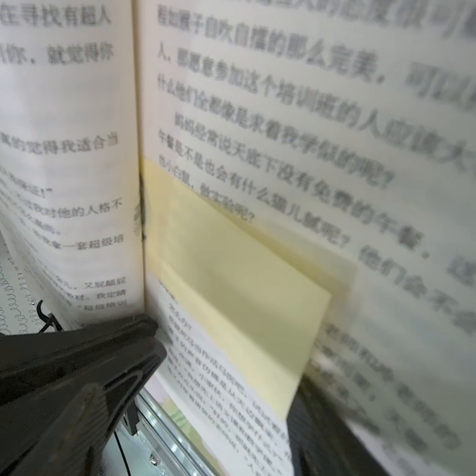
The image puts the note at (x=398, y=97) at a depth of 0.052m.
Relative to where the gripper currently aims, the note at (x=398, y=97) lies 0.033m right and 0.081m up.
